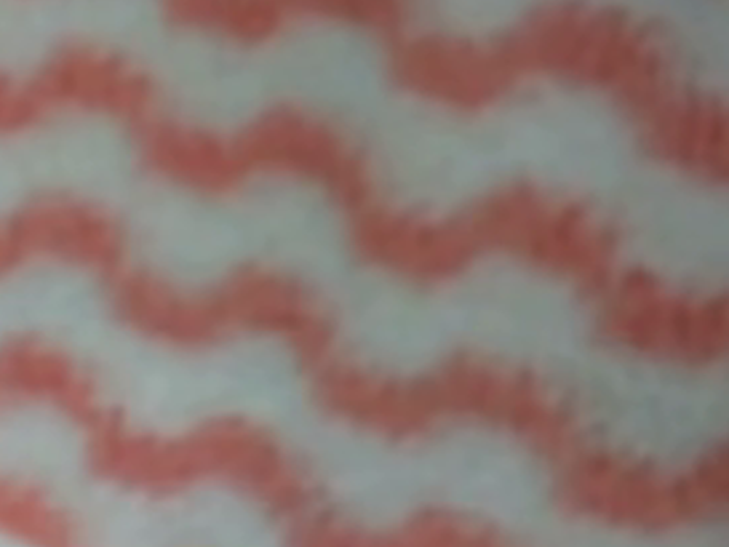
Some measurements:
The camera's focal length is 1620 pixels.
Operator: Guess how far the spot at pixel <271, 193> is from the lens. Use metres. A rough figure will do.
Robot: 0.14
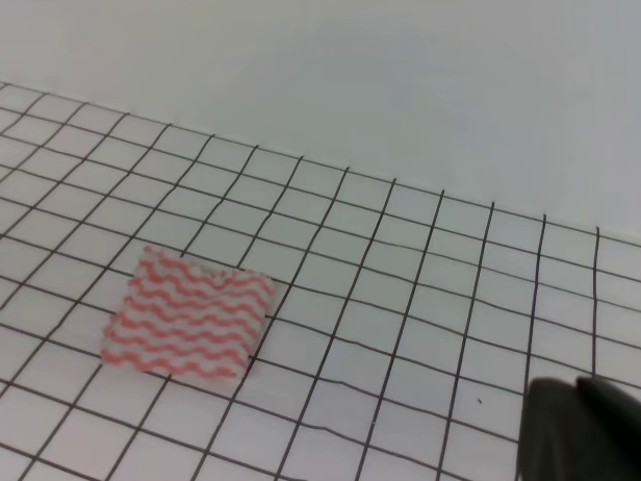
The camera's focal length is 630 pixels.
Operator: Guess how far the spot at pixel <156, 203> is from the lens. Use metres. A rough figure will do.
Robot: 0.61
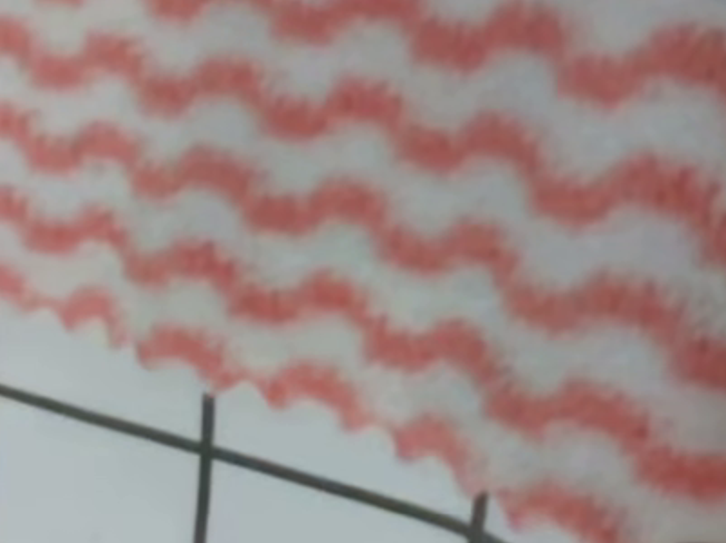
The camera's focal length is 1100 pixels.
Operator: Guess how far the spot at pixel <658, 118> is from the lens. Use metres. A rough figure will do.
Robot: 0.14
